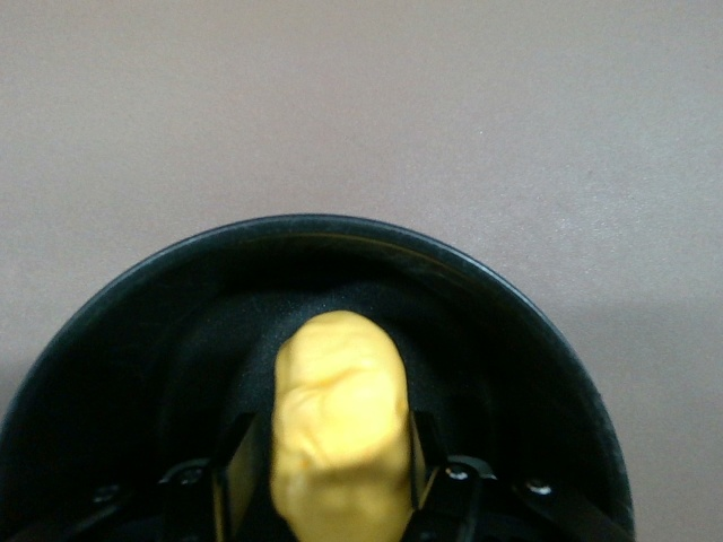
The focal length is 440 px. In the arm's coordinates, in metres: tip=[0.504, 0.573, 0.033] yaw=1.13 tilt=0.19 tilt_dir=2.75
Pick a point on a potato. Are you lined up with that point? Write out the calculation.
Potato: at (340, 395)
Spot straight below the gripper: (335, 431)
Gap right in the image ≈ 0.004 m
Gap up in the image ≈ 0.020 m
Image right, in the arm's axes = (cos(yaw), sin(yaw)) = (cos(1.13), sin(1.13)) = (0.427, 0.904)
Image up, in the arm's axes = (-sin(yaw), cos(yaw)) = (-0.904, 0.427)
Move = gap right * image right + gap up * image up = 0.004 * (0.427, 0.904) + 0.020 * (-0.904, 0.427) = (-0.016, 0.012) m
New position = tip + move = (0.504, 0.573) + (-0.016, 0.012) = (0.488, 0.585) m
Length of the move = sqrt((-0.016)^2 + 0.012^2) = 0.02000 m
Lined up (within 0.02 m)? 0.02000 >= 0.02, so no
